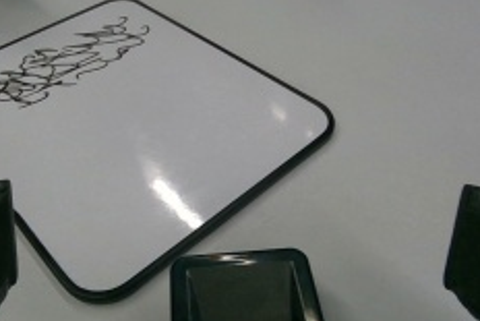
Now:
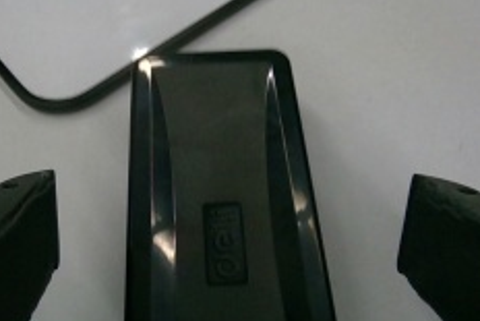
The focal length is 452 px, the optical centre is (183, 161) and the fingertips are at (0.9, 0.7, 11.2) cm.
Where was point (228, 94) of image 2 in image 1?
[256, 294]
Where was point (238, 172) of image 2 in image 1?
out of view
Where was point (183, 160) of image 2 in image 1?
out of view
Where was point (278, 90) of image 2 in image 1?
[300, 286]
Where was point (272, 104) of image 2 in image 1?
[295, 302]
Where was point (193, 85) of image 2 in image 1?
[224, 286]
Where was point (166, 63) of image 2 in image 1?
[199, 263]
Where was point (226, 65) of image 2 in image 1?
[252, 265]
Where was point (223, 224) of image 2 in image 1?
out of view
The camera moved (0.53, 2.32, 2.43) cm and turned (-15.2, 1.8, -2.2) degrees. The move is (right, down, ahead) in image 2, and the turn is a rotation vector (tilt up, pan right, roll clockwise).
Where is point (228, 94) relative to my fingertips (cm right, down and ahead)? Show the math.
Match in image 1: (256, 294)
Lens distortion: small
Corrected for the turn = (256, 294) rotated by (15.2, -1.8, 2.2) degrees = (236, 172)
Shift in y = 172 − 94 = 78 px
Pixels from centre = 172 − 161 = 11 px
Depth = (focal length × move down − pixels from centre × move ahead) ÷ shift = (452 × 2.32 − 11 × 2.43) ÷ 78 = (1048.64 − 26.73) ÷ 78 = 1021.91 ÷ 78 = 13.1 cm
Right of the camera = (x − centre x) × depth ÷ focal length = (228 − 183) × 13.1 ÷ 452 = 1.3 cm
Down from the camera = (y − centre y) × depth ÷ focal length = (94 − 161) × 13.1 ÷ 452 = -1.9 cm
Offset = (right, down, depth) − fingertips = (1.3, -1.9, 13.1) − (0.9, 0.7, 11.2) = (0.4, -2.6, 1.9) cm
Between the fingers? no
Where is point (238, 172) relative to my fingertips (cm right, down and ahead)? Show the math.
Match in image 1: out of view, so can't triangulate
Depth by eye ≈ 11.9 cm
Right of the camera = (x − centre x) × depth ÷ focal length = (238 − 183) × 11.9 ÷ 452 = 1.4 cm
Down from the camera = (y − centre y) × depth ÷ focal length = (172 − 161) × 11.9 ÷ 452 = 0.3 cm
Offset = (right, down, depth) − fingertips = (1.4, 0.3, 11.9) − (0.9, 0.7, 11.2) = (0.5, -0.4, 0.7) cm
Between the fingers? maybe
